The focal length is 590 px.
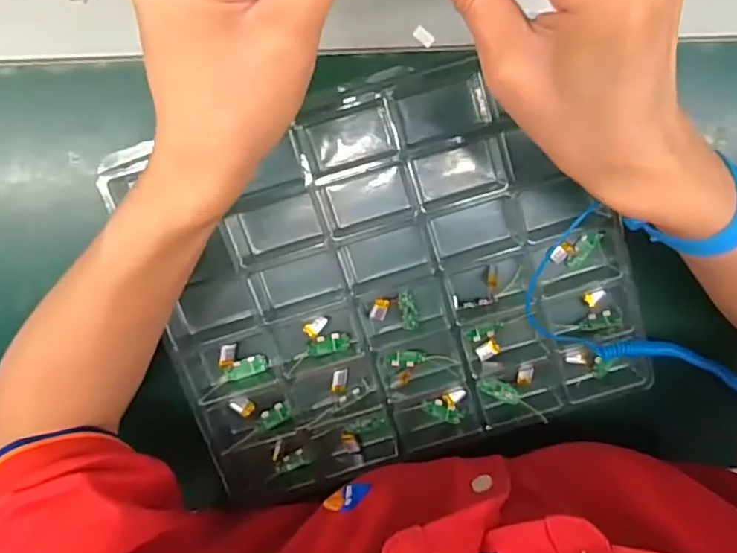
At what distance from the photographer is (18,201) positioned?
15.07 inches

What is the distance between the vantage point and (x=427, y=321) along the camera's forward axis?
1.294 feet

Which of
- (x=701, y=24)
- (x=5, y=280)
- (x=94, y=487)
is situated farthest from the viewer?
(x=5, y=280)

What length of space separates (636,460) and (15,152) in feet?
1.325

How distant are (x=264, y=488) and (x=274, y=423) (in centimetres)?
4.6

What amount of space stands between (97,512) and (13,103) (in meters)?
0.239

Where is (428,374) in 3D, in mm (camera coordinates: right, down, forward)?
(42, 66, 395)

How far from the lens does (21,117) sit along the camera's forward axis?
0.371 m

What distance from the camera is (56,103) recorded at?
37.2 centimetres

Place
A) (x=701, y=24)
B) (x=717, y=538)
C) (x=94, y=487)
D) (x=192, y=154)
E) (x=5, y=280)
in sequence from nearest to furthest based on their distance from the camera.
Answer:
1. (x=192, y=154)
2. (x=717, y=538)
3. (x=94, y=487)
4. (x=701, y=24)
5. (x=5, y=280)

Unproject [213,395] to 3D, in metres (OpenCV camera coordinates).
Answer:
(-0.100, 0.078, 0.402)

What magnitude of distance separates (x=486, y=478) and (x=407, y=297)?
12.3 centimetres

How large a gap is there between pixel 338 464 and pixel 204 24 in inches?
11.98

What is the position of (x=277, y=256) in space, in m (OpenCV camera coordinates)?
(-0.056, -0.013, 0.385)

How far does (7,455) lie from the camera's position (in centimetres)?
32.1

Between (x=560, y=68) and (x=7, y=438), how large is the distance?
1.072 feet

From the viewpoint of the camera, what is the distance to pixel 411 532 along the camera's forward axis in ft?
0.829

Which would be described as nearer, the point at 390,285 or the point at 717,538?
the point at 717,538

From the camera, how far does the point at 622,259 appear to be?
0.367 m

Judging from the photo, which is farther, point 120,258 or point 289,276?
point 289,276

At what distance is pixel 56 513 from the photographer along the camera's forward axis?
11.48 inches

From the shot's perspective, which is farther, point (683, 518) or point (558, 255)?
point (558, 255)

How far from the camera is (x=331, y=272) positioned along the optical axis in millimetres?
391
